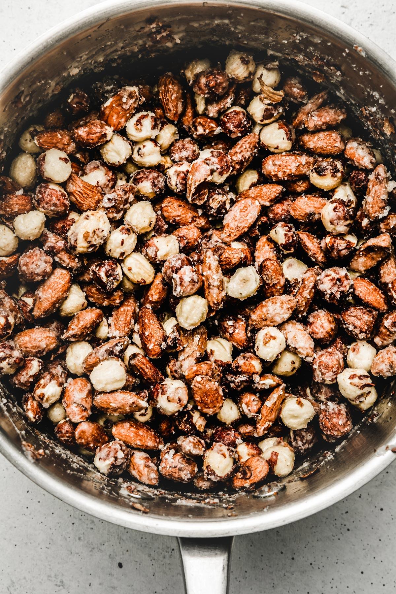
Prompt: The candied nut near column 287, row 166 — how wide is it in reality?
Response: 0.011 m

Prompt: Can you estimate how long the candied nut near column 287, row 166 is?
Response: 0.021 m

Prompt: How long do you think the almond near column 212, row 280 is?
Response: 0.023 m

